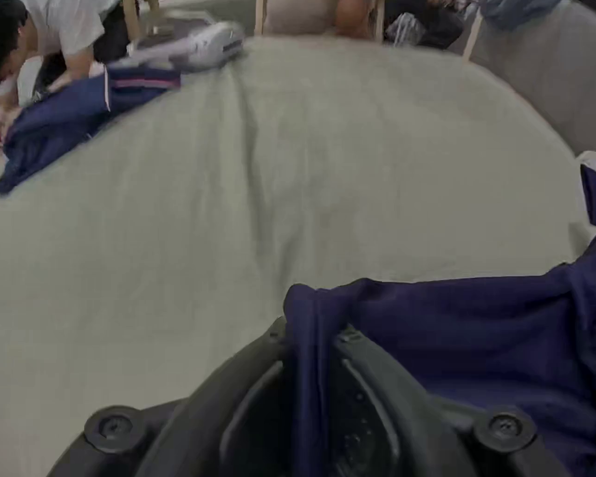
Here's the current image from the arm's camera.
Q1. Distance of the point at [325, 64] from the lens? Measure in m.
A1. ~0.488 m

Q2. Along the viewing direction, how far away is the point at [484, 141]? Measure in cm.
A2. ~36.5 cm

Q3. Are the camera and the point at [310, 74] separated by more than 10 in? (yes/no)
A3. yes

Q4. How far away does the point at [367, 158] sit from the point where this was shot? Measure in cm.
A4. ~31.6 cm

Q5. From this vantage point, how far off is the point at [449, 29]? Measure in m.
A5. ~1.261 m

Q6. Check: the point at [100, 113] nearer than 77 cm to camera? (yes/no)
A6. yes

